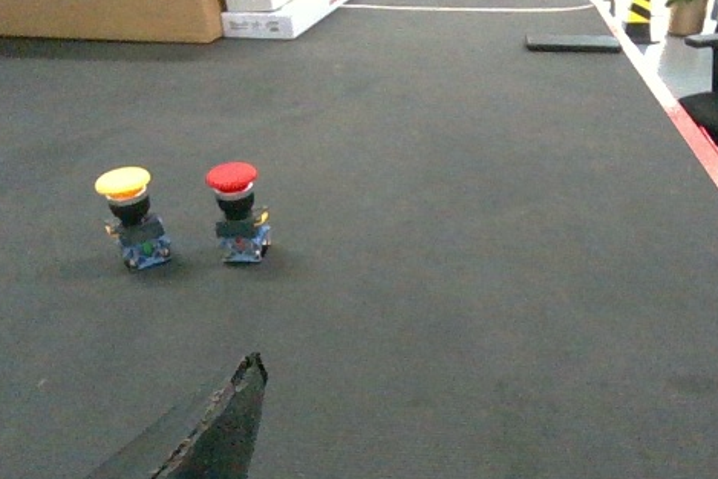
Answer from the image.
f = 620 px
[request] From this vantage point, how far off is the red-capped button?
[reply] Roughly 18.8 inches
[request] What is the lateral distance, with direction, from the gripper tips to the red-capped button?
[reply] Left: 7.4 inches
